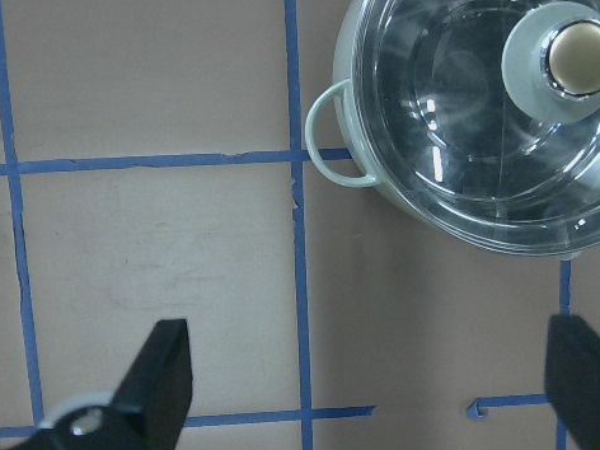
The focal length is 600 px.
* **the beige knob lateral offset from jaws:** 12.5 cm right
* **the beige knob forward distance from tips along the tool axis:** 18.5 cm
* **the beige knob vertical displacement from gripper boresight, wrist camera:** 7.6 cm up
